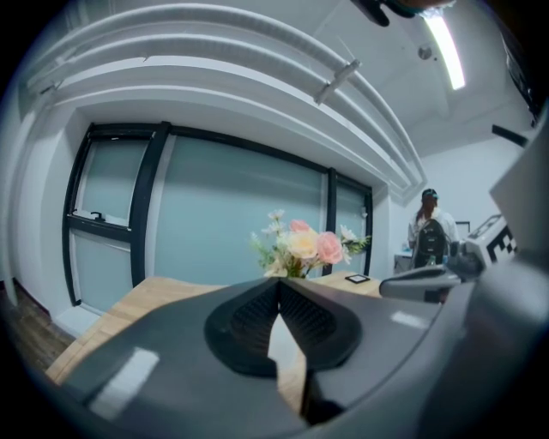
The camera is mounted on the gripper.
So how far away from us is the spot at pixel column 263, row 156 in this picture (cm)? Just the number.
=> 116.3
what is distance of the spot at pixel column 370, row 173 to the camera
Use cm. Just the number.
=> 133.6
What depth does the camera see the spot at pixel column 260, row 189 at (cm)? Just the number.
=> 112.8
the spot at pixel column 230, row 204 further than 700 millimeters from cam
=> yes
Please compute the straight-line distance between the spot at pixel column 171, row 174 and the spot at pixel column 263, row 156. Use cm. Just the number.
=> 81.2
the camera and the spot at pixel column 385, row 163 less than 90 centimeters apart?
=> no
